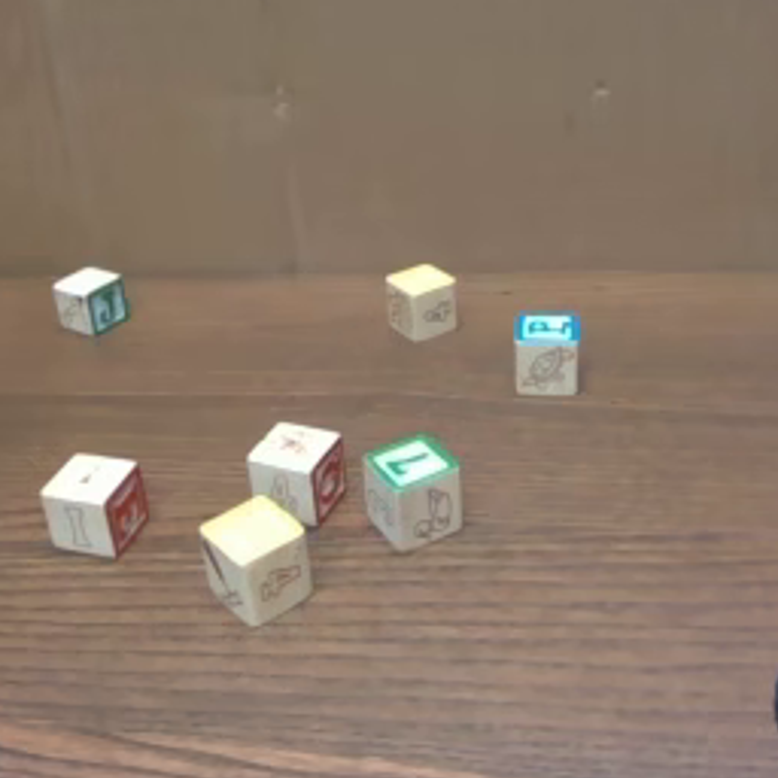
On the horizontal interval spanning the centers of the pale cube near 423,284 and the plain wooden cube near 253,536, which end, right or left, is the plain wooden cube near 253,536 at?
left
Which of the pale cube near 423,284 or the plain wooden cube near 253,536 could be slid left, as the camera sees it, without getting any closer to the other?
the plain wooden cube
